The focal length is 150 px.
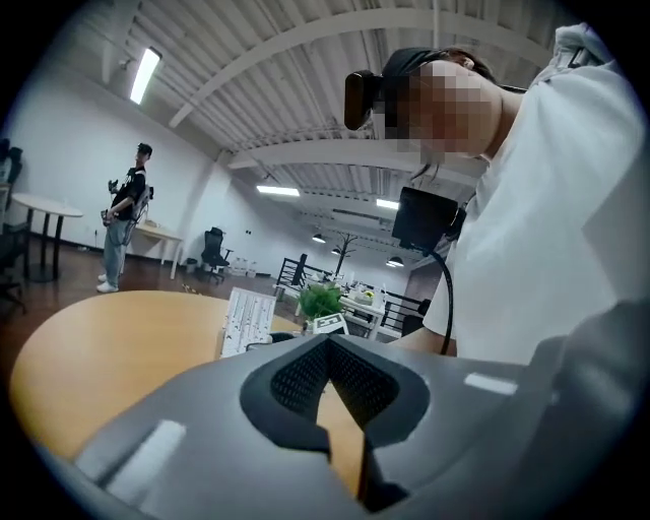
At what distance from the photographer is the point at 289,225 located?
18.020 feet

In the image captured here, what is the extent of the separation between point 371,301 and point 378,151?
2096 mm

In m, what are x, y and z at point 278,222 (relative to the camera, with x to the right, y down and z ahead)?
(-1.754, -1.276, 5.271)

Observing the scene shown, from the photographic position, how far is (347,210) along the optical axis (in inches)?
156.34

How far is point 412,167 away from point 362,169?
3.736 ft

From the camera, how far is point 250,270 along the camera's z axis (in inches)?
190.90

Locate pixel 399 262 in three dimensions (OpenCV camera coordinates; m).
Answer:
(2.203, 0.129, 4.418)

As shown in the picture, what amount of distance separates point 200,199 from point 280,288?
278.3 centimetres

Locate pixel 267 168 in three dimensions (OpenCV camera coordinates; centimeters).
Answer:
(-151.9, -229.1, 339.8)

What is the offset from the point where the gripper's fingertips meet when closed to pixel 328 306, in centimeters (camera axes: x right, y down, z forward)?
(-0.5, 9.9, 36.2)

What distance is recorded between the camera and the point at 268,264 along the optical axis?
537.4 cm

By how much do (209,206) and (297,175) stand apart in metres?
2.24

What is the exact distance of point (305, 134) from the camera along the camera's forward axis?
2.10 meters

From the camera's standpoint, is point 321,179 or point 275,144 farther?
point 321,179

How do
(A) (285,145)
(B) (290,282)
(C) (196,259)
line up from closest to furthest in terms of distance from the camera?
(A) (285,145), (C) (196,259), (B) (290,282)

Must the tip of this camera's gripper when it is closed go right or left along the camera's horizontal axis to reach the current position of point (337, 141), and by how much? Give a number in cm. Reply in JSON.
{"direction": "right", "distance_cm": 14.6}

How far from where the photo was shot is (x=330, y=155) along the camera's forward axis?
2.04 m

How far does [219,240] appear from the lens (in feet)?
10.33

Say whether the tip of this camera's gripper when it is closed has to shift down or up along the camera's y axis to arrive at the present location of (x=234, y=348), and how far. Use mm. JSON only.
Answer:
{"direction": "down", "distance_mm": 115}

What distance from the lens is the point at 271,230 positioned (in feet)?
17.03

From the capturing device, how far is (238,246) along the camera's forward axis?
4230mm

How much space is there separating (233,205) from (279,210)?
174.5cm

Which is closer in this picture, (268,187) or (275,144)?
(275,144)

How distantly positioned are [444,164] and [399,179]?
1.06 m

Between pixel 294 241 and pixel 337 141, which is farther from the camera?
pixel 294 241

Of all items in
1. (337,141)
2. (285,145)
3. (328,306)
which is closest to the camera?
(328,306)

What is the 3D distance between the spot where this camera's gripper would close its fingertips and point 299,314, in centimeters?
309.6
